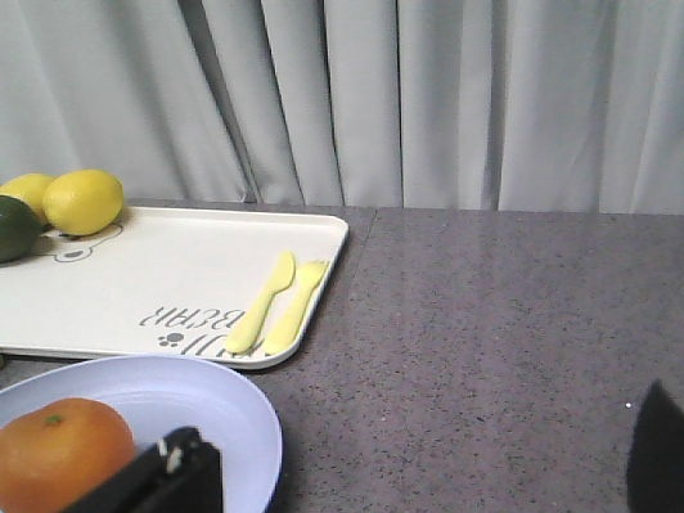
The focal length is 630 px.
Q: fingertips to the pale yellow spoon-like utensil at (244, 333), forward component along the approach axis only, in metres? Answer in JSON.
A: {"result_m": 0.373}
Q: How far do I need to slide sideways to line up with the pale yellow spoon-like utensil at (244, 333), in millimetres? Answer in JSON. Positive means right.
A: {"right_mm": -138}
